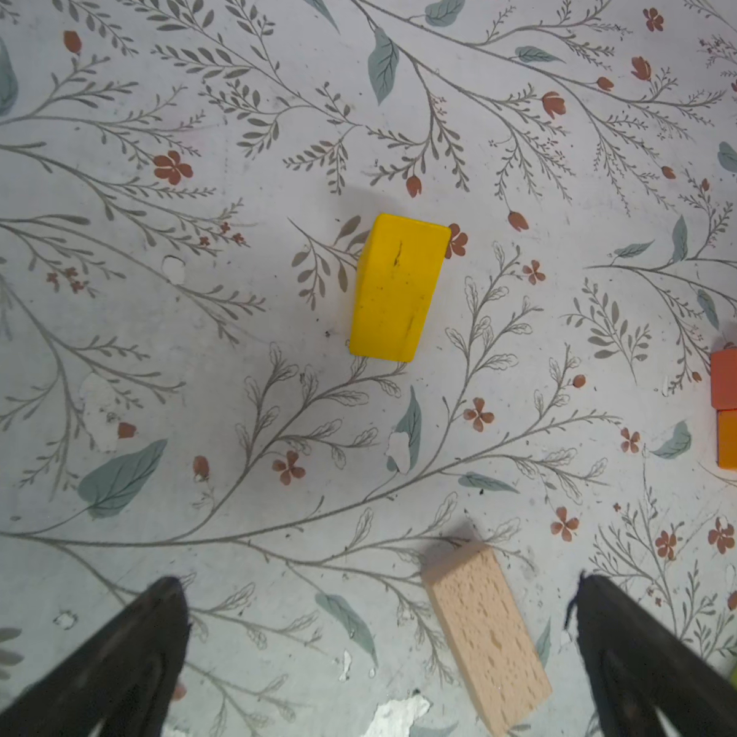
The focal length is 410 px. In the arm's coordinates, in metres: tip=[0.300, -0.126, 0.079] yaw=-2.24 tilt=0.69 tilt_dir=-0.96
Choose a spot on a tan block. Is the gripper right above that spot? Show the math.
Tan block: at (476, 610)
Spot straight below the gripper: (338, 536)
Gap right in the image ≈ 0.053 m
Gap up in the image ≈ -0.025 m
Image right, in the arm's axes = (cos(yaw), sin(yaw)) = (cos(-2.24), sin(-2.24)) = (-0.620, -0.784)
Image up, in the arm's axes = (-sin(yaw), cos(yaw)) = (0.784, -0.620)
Move = gap right × image right + gap up × image up = 0.053 × (-0.620, -0.784) + (-0.025) × (0.784, -0.620) = (-0.052, -0.026) m
New position = tip + move = (0.300, -0.126) + (-0.052, -0.026) = (0.248, -0.152) m
Length of the move = √((-0.052)² + (-0.026)²) = 0.058 m
Lined up (within 0.02 m)? 0.058 ≥ 0.02, so no
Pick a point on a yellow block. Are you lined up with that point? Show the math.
Yellow block: at (403, 257)
Spot straight below the gripper: (338, 536)
Gap right in the image ≈ 0.019 m
Gap up in the image ≈ 0.100 m
Image right, in the arm's axes = (cos(yaw), sin(yaw)) = (cos(-2.24), sin(-2.24)) = (-0.620, -0.784)
Image up, in the arm's axes = (-sin(yaw), cos(yaw)) = (0.784, -0.620)
Move = gap right × image right + gap up × image up = 0.019 × (-0.620, -0.784) + 0.100 × (0.784, -0.620) = (0.067, -0.077) m
New position = tip + move = (0.300, -0.126) + (0.067, -0.077) = (0.367, -0.203) m
Length of the move = √(0.067² + (-0.077)²) = 0.102 m
Lined up (within 0.02 m)? 0.102 ≥ 0.02, so no
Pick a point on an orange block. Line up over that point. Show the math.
Orange block: at (730, 397)
Spot straight below the gripper: (338, 536)
Gap right in the image ≈ 0.205 m
Gap up in the image ≈ 0.057 m
Image right, in the arm's axes = (cos(yaw), sin(yaw)) = (cos(-2.24), sin(-2.24)) = (-0.620, -0.784)
Image up, in the arm's axes = (-sin(yaw), cos(yaw)) = (0.784, -0.620)
Move = gap right × image right + gap up × image up = 0.205 × (-0.620, -0.784) + 0.057 × (0.784, -0.620) = (-0.082, -0.196) m
New position = tip + move = (0.300, -0.126) + (-0.082, -0.196) = (0.218, -0.322) m
Length of the move = √((-0.082)² + (-0.196)²) = 0.212 m
Lined up already (within 0.02 m)? 0.212 ≥ 0.02, so no
